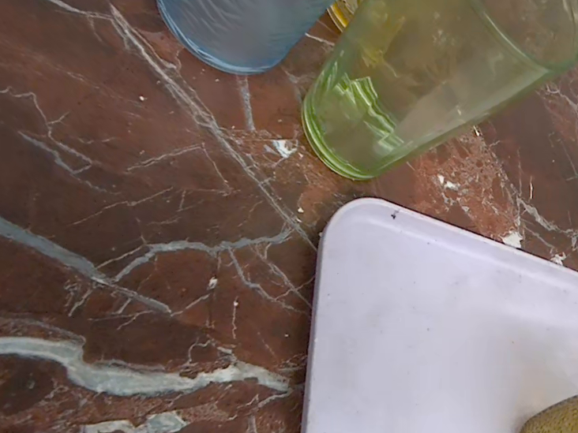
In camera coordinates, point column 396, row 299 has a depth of 29cm.
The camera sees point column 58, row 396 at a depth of 22cm.
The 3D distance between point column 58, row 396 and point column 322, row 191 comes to 14cm.
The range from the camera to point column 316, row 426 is 25cm.
